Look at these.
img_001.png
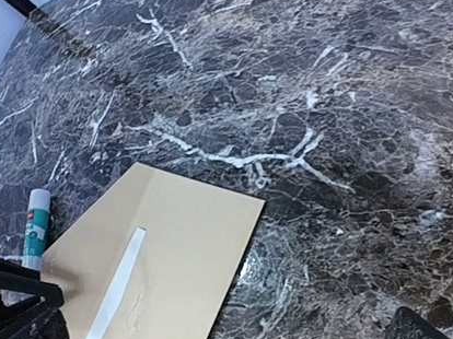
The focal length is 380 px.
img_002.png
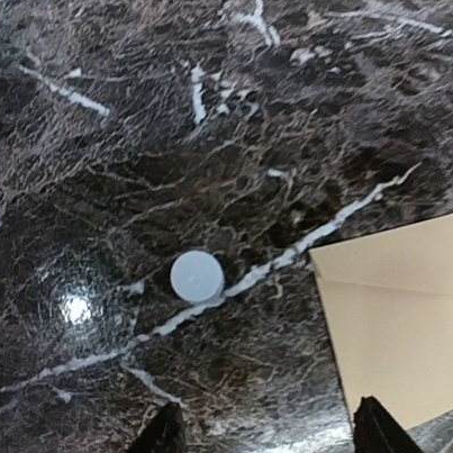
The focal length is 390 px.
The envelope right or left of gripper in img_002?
Right
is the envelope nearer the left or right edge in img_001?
Left
